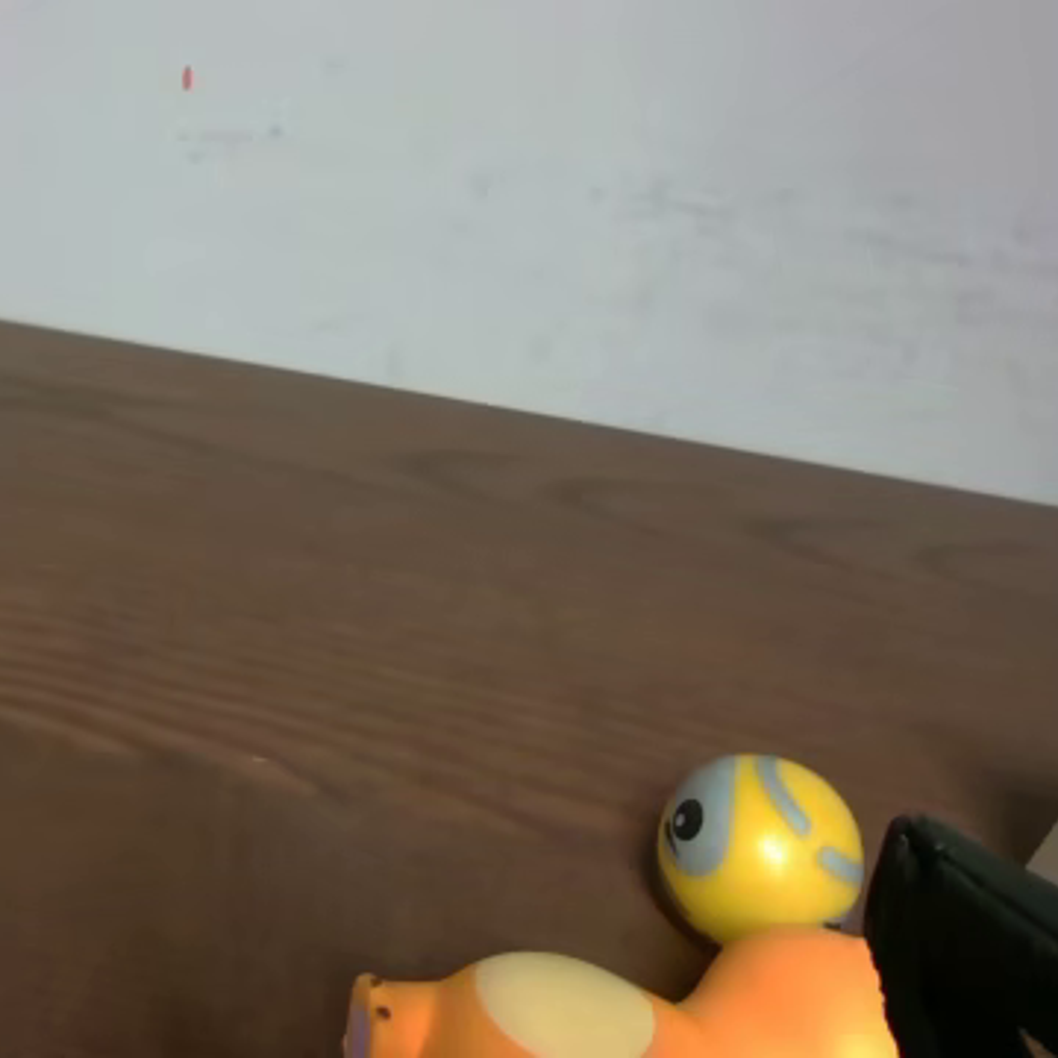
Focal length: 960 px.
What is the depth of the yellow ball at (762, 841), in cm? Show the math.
Actual size ≈ 5.6 cm
Endpoints: (659, 862), (855, 824)
Apparent size = √((855 − 659)² + (862 − 824)²) = 200 px
Depth = focal length × actual size ÷ apparent size = 960 × 5.6 ÷ 200 = 26.9 cm
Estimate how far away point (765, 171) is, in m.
0.528
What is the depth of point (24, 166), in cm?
58.2
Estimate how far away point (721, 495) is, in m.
0.557
